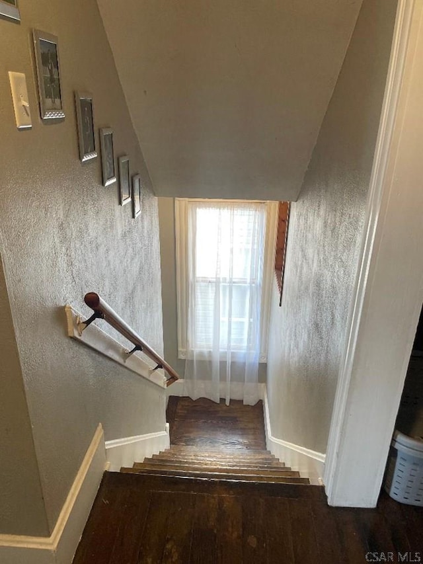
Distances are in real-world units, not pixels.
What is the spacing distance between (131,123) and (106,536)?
1796 millimetres

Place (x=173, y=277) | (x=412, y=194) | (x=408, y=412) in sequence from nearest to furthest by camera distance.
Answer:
(x=412, y=194) → (x=408, y=412) → (x=173, y=277)

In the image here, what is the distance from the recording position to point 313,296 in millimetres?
2158

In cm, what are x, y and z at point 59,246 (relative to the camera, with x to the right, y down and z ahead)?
(-46, -11, 124)

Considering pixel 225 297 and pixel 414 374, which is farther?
pixel 225 297

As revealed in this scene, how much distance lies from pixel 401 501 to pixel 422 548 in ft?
0.61

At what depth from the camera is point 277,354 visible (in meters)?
3.73

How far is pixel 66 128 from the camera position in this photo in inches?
49.2

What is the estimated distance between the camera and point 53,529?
4.25 feet

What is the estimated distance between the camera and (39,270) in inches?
43.9

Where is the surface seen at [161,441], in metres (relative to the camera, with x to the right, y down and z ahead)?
(-0.39, 1.26, 3.26)

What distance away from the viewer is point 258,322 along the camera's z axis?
455 cm

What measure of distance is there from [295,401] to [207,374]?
2364mm

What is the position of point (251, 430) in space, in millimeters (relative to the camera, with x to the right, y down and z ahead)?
(429, 1597, 4430)

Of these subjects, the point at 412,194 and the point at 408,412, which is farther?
the point at 408,412

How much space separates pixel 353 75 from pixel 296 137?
0.59 m

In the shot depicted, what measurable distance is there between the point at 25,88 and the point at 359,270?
1084 millimetres

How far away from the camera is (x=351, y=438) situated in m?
1.54

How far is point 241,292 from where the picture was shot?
448cm

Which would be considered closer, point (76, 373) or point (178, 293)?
point (76, 373)

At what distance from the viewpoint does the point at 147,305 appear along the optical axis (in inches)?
107

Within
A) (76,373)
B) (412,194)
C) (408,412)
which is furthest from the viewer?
(408,412)

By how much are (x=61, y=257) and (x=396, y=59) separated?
1105mm
